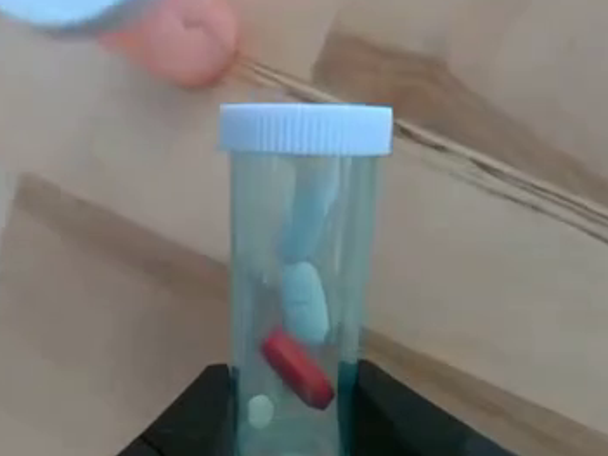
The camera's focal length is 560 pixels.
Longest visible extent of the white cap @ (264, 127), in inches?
It comes to about 1.0 in.
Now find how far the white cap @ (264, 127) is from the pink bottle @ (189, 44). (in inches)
Straight line: 1.5 in.
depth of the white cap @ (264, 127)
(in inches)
3.3 in from the camera.
